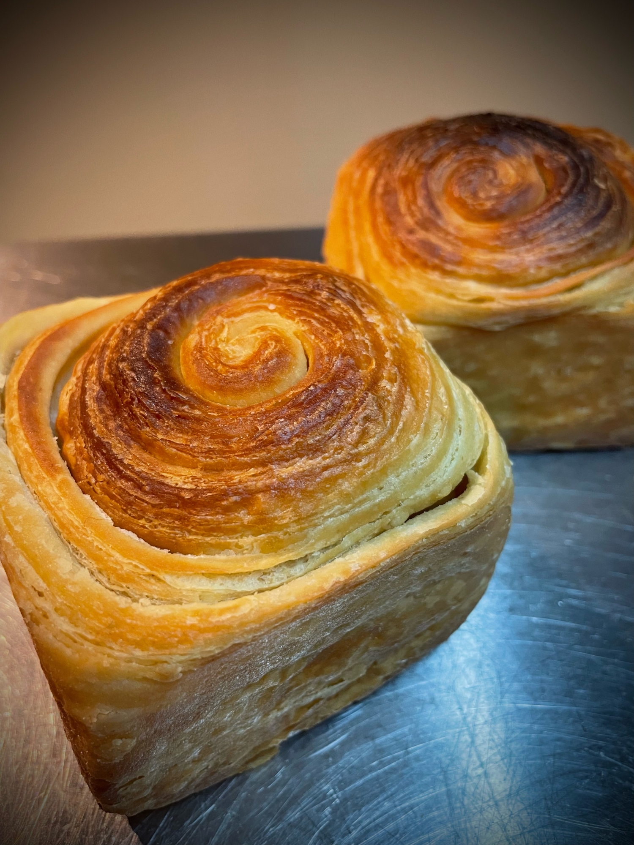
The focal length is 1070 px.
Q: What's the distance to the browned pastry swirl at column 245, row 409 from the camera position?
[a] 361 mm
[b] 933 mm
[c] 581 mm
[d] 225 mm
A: d
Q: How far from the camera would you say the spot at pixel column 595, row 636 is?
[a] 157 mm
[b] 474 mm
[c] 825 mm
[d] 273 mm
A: d
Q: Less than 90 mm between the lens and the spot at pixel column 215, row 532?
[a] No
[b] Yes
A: a
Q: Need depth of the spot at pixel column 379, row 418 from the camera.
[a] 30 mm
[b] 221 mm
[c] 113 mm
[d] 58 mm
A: b
